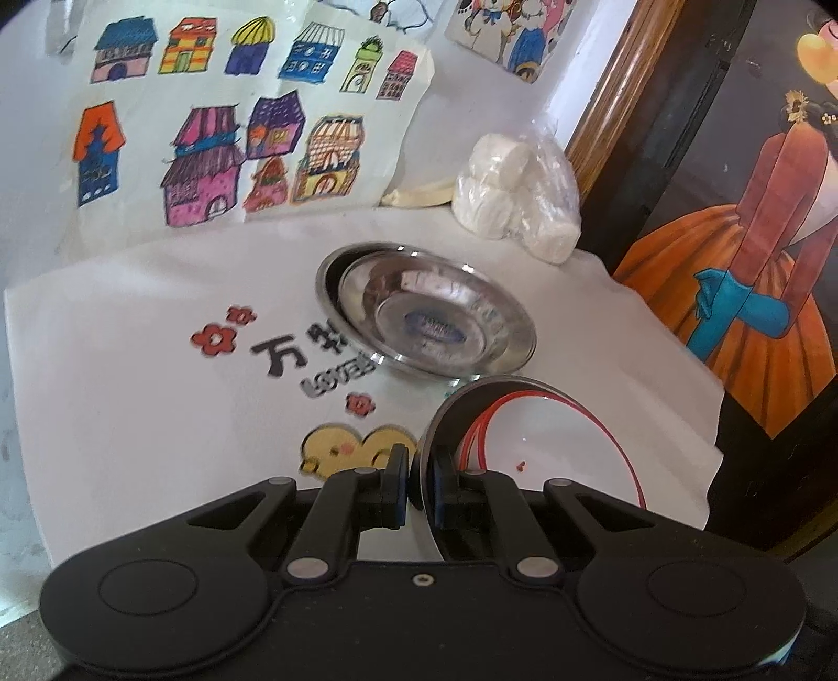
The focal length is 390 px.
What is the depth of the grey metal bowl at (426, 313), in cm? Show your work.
True size ≈ 15.4 cm
Edge pixels: (337, 287), (534, 347)
Size in pixels = sqrt((534 - 337)^2 + (347 - 287)^2) = 206 px
Depth = focal length * true size / size in pixels = 390 * 15.4 / 206 = 29.2 cm
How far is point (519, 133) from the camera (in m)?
0.454
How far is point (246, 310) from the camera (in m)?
0.262
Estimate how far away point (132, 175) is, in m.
0.218
